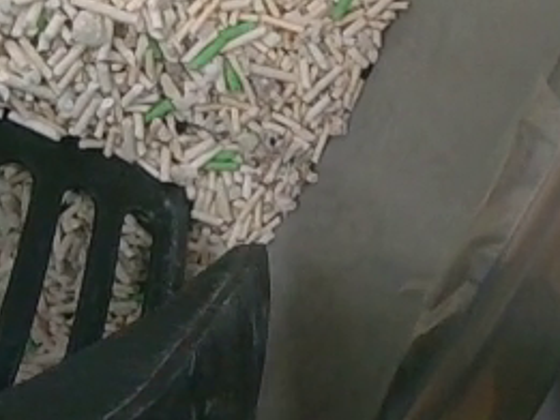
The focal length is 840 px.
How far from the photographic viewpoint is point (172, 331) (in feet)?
0.35

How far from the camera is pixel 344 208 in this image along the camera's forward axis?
0.17 metres

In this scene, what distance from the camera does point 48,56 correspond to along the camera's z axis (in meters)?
0.17

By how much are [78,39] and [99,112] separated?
16 millimetres

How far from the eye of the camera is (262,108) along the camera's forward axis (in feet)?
0.59

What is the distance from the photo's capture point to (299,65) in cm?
17.6

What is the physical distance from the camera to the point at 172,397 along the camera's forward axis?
0.300 ft

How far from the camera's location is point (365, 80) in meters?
0.18

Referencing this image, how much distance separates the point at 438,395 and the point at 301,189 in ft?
0.31

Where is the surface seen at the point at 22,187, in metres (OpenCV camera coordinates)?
(-0.053, -0.005, 0.182)

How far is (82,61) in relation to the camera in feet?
0.57

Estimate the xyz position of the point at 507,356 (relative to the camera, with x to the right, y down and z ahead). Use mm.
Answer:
(27, 17, 96)

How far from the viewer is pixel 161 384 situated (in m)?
0.09

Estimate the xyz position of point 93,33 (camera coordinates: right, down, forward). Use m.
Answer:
(-0.036, -0.035, 0.170)

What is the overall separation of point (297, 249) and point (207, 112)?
36 millimetres
